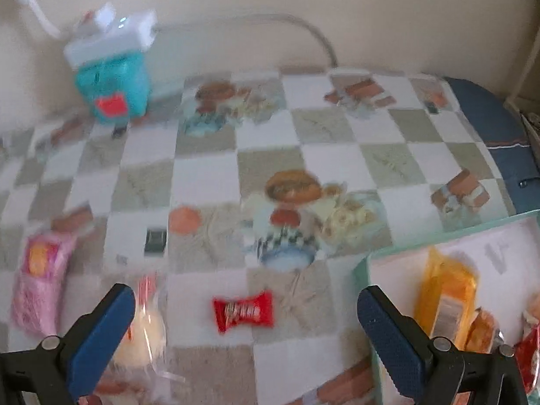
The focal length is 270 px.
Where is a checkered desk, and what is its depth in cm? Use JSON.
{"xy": [326, 144], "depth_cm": 27.1}
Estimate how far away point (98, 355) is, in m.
0.069
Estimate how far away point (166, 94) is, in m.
0.338
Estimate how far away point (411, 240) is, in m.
0.211
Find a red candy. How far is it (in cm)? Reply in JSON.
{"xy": [244, 311], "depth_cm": 18.3}
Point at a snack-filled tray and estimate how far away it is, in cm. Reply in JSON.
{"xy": [366, 271], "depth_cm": 17.4}
